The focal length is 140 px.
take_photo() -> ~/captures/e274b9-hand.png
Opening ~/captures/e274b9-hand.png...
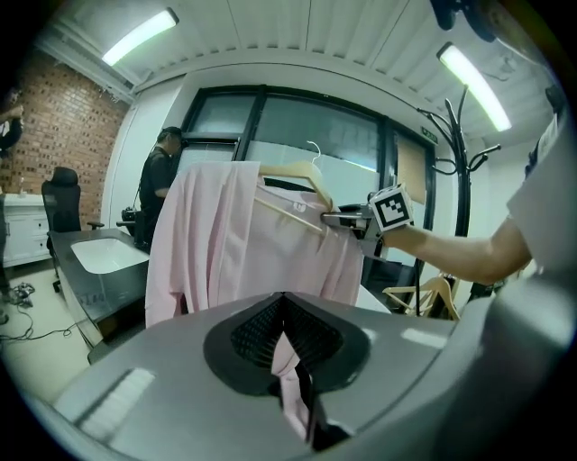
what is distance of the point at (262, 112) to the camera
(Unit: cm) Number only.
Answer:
138
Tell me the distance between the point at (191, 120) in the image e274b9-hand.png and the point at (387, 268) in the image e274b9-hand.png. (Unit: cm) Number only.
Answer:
324
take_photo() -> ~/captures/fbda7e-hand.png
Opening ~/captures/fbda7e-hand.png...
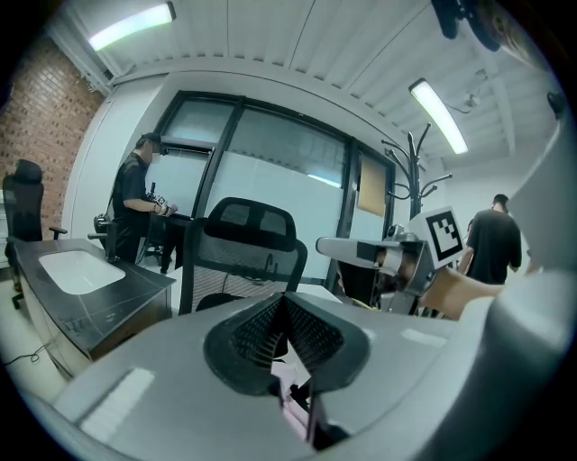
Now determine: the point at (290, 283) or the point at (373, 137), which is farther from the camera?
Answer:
point at (373, 137)
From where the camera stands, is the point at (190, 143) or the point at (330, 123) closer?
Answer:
point at (190, 143)
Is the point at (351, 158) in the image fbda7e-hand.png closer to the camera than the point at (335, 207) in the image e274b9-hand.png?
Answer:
no
